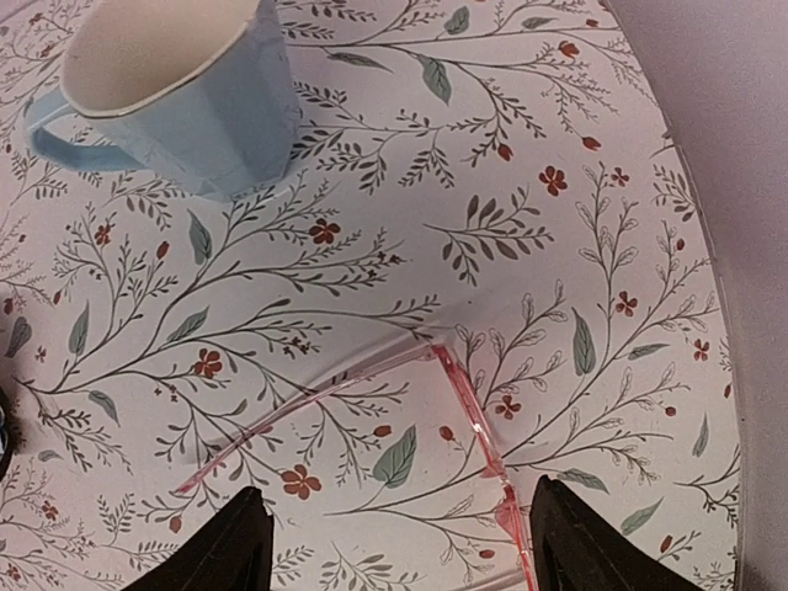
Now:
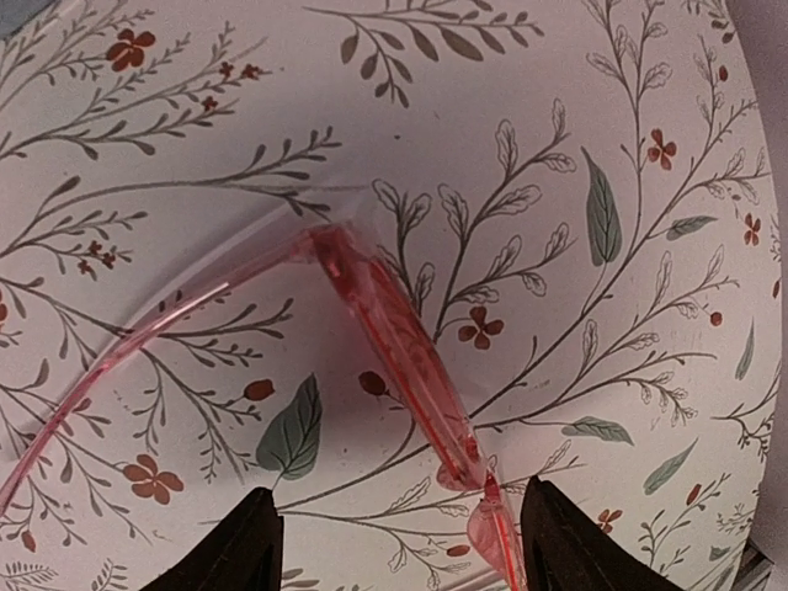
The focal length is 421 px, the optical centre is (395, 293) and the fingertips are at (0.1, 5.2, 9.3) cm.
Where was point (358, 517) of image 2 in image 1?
[426, 518]
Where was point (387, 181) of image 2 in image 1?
[463, 325]
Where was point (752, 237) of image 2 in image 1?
[701, 355]
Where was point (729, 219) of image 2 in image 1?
[680, 344]
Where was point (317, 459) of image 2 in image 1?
[408, 476]
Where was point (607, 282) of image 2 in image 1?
[585, 385]
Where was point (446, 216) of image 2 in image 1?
[492, 345]
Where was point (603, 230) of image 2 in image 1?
[583, 355]
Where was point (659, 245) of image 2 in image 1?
[622, 363]
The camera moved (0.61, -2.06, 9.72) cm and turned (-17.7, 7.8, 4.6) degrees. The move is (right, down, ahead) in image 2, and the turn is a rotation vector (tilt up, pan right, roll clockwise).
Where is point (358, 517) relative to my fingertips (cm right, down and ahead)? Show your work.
In image 1: (426, 518)
Lens distortion: noticeable, but triangulation still works here
With the camera's turn undone = (426, 518) rotated by (17.7, -7.8, -4.6) degrees = (379, 369)
Parallax in y = 369 - 517 = -148 px
Pixels from centre = 369 - 293 = 76 px
Depth = (focal length * move down - pixels from centre * move ahead) / parallax = (421 * (-2.06) - 76 * 9.72) / (-148) = (-867.26 - 738.72) / (-148) = -1605.98 / (-148) = 10.9 cm
Right of the camera ~ -1.1 cm
Down from the camera ~ 6.4 cm
From the fingertips = (right, down, depth) - fingertips = (-1.1, 6.4, 10.9) - (0.1, 5.2, 9.3) = (-1.2, 1.2, 1.6) cm
Is that point where the fingertips would close? maybe
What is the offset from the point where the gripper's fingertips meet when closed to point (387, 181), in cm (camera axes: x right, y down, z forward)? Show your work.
In image 1: (463, 325)
Lens distortion: small
With the camera's turn undone = (463, 325) rotated by (17.7, -7.8, -4.6) degrees = (403, 190)
Parallax in x = 403 - 387 = 16 px
Pixels from centre = 403 - 395 = 8 px
Depth = (focal length * move right - pixels from centre * move ahead) / parallax = (421 * 0.61 - 8 * 9.72) / 16 = (256.81 - 77.76) / 16 = 179.05 / 16 = 11.2 cm
Right of the camera = (x - centre x) * depth / focal length = (387 - 395) * 11.2 / 421 = -0.2 cm
Down from the camera = (y - centre y) * depth / focal length = (181 - 293) * 11.2 / 421 = -3.0 cm
From the fingertips = (right, down, depth) - fingertips = (-0.2, -3.0, 11.2) - (0.1, 5.2, 9.3) = (-0.3, -8.2, 1.9) cm
Is that point where the fingertips would close? no
